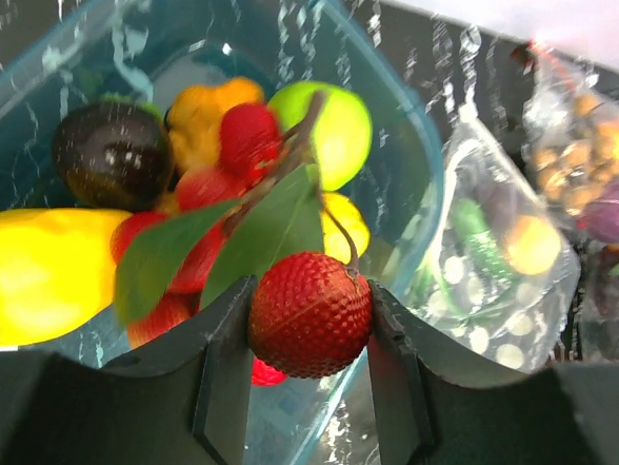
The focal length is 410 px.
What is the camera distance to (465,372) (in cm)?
6.7

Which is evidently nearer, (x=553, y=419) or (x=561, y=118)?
(x=553, y=419)

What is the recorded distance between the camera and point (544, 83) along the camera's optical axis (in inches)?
19.07

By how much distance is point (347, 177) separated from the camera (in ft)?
0.962

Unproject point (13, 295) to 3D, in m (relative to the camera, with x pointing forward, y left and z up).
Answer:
(0.192, 0.138, -0.030)

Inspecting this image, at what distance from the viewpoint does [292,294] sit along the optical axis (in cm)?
11.8

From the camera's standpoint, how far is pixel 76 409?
0.043 metres

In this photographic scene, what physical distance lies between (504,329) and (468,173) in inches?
7.23

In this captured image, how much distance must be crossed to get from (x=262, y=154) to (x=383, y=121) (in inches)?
4.92

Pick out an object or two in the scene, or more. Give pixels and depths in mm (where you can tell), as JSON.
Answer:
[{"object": "glossy yellow bell pepper", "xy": [33, 270], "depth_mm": 198}, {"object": "teal see-through plastic tub", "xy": [422, 159]}]

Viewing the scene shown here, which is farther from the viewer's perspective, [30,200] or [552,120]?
[552,120]

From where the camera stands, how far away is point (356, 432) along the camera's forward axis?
1.236 ft

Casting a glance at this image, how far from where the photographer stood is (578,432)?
3.6cm

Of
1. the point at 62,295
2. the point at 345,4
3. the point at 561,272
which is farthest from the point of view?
the point at 561,272

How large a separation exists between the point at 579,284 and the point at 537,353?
16.7 cm

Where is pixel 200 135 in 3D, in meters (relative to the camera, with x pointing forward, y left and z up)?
(0.269, 0.071, 0.063)

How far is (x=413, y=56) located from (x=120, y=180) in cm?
31.2

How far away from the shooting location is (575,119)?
466 millimetres
